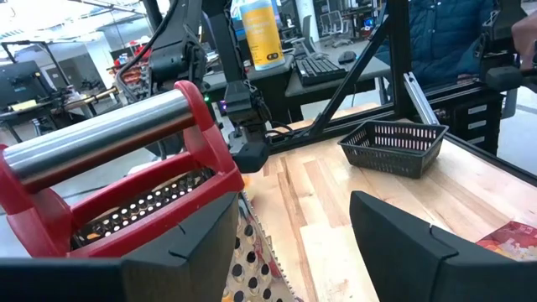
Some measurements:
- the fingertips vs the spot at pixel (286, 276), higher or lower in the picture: higher
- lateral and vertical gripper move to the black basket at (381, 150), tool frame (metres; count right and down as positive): [+0.171, +0.093]
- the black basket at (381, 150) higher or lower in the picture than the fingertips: higher
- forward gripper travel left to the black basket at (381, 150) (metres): 0.327
